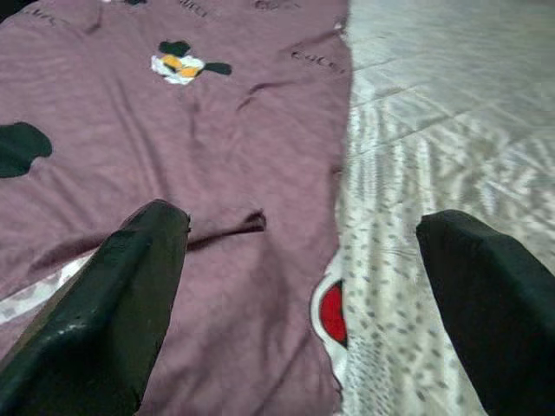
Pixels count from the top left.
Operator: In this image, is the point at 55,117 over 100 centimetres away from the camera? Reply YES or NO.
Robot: NO
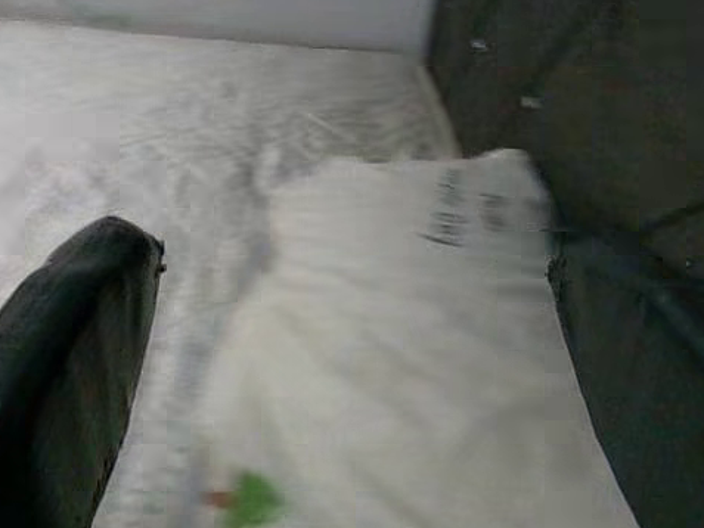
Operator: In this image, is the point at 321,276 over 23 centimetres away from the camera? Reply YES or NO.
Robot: YES
